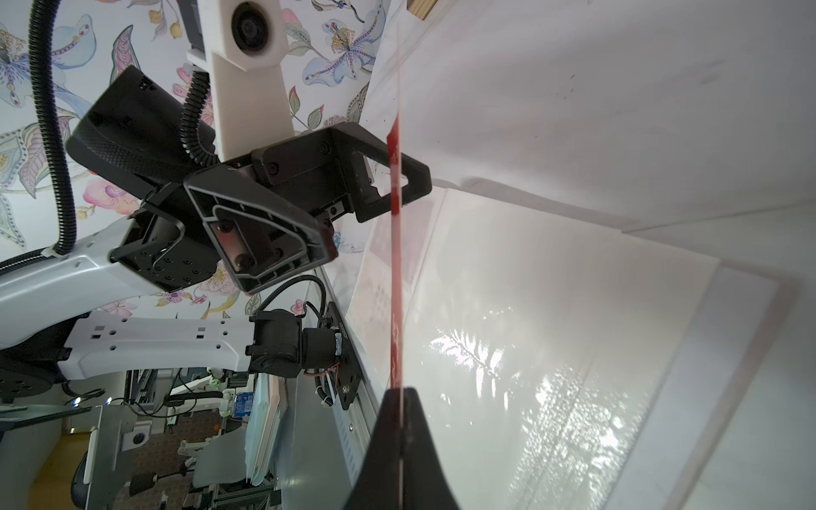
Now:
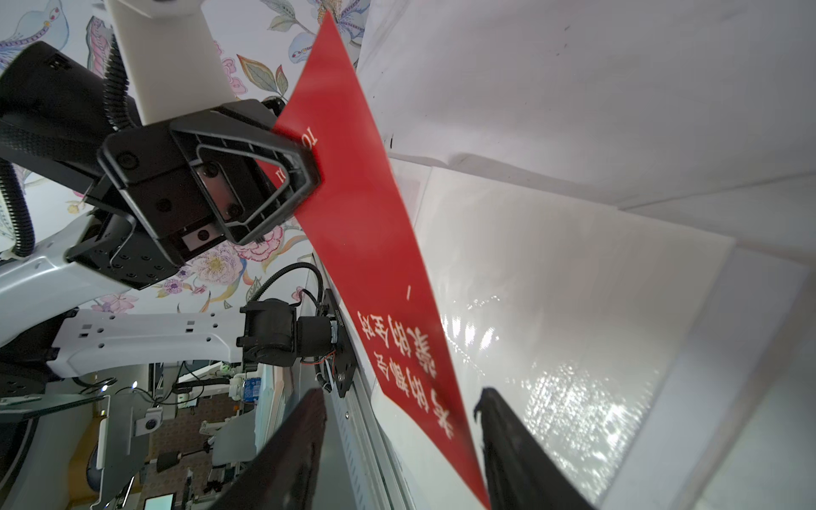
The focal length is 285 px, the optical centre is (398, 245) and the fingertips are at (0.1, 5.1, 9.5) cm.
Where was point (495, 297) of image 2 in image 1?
[508, 309]
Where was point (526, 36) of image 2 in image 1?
[537, 79]
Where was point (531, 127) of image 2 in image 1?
[541, 158]
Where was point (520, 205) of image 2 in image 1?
[530, 225]
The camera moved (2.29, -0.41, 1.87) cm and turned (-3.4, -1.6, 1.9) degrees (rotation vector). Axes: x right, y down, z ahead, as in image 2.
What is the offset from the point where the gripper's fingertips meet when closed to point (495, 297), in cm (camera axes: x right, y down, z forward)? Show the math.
Match in image 1: (508, 309)
Lens distortion: small
Corrected for the turn = (508, 309) rotated by (3.4, 1.6, -1.9) degrees = (518, 288)
Parallax in x = 518 − 495 = 23 px
Pixels from centre = 518 − 398 = 120 px
Depth = (focal length × move right − pixels from centre × move ahead) ÷ parallax = (285 × 2.29 − 120 × 1.87) ÷ 23 = (652.65 − 224.4) ÷ 23 = 428.25 ÷ 23 = 18.6 cm
Right of the camera ≈ 6.3 cm
Down from the camera ≈ 3.2 cm
Offset = (right, down, depth) − fingertips = (6.3, 3.2, 18.6) − (0.1, 5.1, 9.5) = (6.2, -1.9, 9.1) cm
Between the fingers? no
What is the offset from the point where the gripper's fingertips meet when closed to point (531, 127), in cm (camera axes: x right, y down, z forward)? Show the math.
Match in image 1: (541, 158)
Lens distortion: small
Corrected for the turn = (541, 158) rotated by (3.4, 1.6, -1.9) degrees = (551, 133)
Parallax in x = 551 − 531 = 20 px
Pixels from centre = 551 − 398 = 153 px
Depth = (focal length × move right − pixels from centre × move ahead) ÷ parallax = (285 × 2.29 − 153 × 1.87) ÷ 20 = (652.65 − 286.11) ÷ 20 = 366.54 ÷ 20 = 18.3 cm
Right of the camera ≈ 8.6 cm
Down from the camera ≈ -7.1 cm
Offset = (right, down, depth) − fingertips = (8.6, -7.1, 18.3) − (0.1, 5.1, 9.5) = (8.5, -12.2, 8.8) cm
Between the fingers? no
